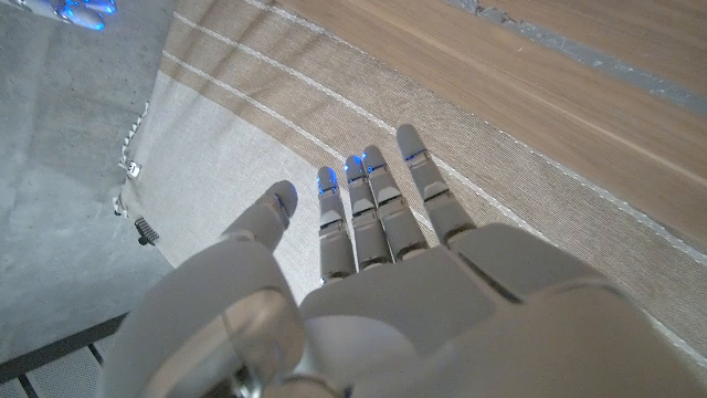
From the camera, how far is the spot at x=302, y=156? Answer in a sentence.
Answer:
Measured from the camera, the spot at x=302, y=156 is 626 mm away.
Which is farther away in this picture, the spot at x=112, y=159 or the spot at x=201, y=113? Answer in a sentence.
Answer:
Between the spot at x=112, y=159 and the spot at x=201, y=113, the greater distance from the camera belongs to the spot at x=112, y=159.
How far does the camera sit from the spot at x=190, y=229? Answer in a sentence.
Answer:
Seen from the camera, the spot at x=190, y=229 lies at a depth of 795 mm.
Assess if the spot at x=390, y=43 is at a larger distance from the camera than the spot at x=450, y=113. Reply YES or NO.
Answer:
NO
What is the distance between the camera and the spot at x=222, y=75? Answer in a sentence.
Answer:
Measured from the camera, the spot at x=222, y=75 is 705 mm away.
